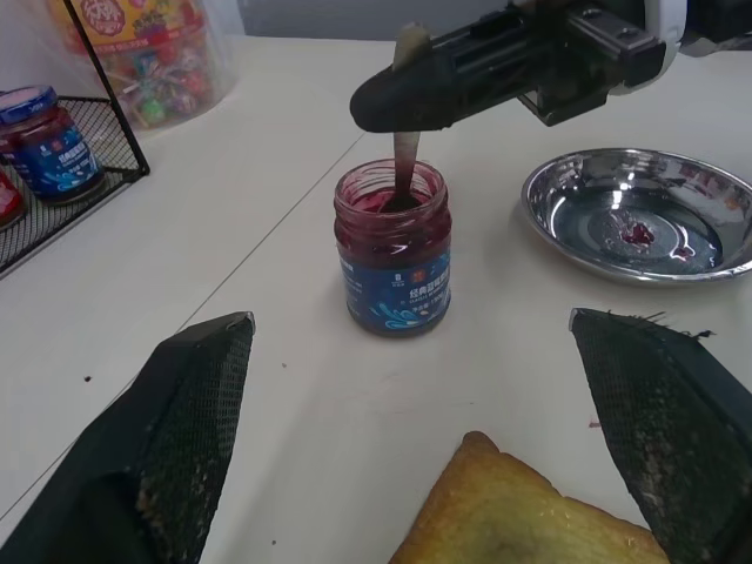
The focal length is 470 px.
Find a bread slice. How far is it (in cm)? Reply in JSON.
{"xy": [491, 511], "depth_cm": 16.5}
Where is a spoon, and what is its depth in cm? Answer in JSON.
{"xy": [414, 40], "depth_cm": 17.0}
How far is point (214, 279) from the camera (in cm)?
32.6
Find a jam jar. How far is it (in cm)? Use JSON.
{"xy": [393, 253], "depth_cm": 21.5}
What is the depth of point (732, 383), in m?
0.06
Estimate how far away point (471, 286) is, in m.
0.29
